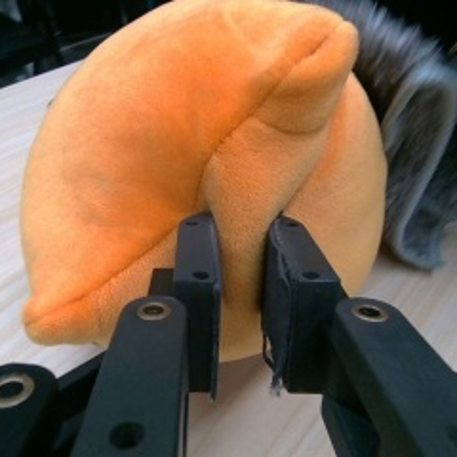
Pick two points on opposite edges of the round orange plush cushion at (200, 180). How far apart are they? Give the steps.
Real span ~ 10.6 cm
Edge pixels: (23, 180), (383, 180)
Span in pixels = 383 - 23 = 360 px
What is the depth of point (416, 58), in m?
0.141
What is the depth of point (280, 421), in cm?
14.7
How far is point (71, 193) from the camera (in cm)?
11.0
